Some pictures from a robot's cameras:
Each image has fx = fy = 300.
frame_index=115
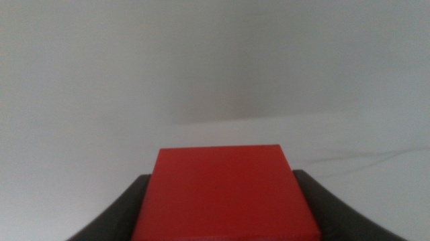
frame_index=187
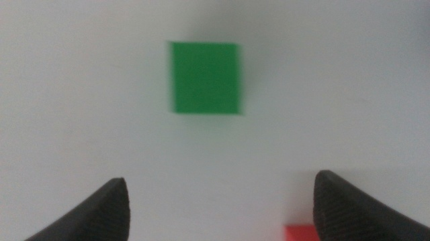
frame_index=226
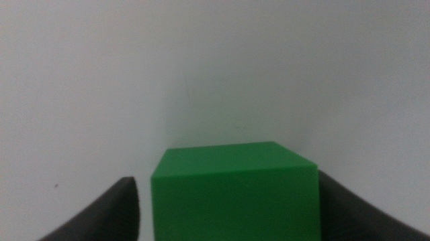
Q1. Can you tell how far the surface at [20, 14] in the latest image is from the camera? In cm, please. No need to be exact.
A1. 15

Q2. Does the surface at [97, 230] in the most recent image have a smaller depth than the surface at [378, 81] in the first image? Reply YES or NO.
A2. YES

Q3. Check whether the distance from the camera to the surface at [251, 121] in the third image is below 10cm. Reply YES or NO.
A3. NO

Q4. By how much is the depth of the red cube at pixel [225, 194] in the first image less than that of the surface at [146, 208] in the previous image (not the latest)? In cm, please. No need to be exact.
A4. 18

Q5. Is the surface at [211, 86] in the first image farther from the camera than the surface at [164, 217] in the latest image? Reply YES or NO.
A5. YES

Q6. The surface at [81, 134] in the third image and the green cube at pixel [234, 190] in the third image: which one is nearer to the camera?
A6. green cube at pixel [234, 190] in the third image

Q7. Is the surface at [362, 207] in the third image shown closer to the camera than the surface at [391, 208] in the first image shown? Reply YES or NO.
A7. YES

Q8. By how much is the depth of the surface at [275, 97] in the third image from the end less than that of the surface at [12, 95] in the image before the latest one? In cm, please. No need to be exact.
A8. 10

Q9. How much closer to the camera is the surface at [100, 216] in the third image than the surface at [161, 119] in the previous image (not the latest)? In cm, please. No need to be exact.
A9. 18

